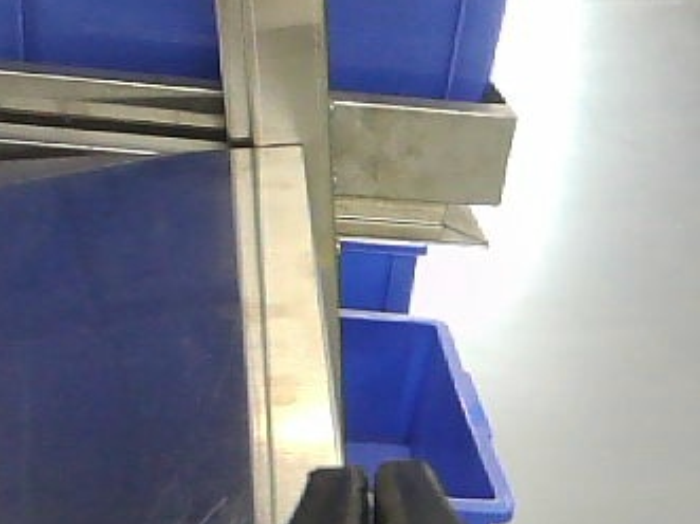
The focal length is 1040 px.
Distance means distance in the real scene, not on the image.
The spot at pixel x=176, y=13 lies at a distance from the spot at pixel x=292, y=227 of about 23.4 cm.
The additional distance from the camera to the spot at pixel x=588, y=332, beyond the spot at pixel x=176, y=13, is 121.0 cm.
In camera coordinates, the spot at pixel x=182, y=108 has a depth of 68.1 cm.
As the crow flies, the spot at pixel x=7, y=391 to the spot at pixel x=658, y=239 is 201.0 cm.
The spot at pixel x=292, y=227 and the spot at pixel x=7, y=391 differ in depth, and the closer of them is the spot at pixel x=7, y=391.
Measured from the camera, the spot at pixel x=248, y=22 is 61.6 cm away.
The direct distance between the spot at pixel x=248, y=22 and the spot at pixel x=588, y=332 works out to 141.6 cm.
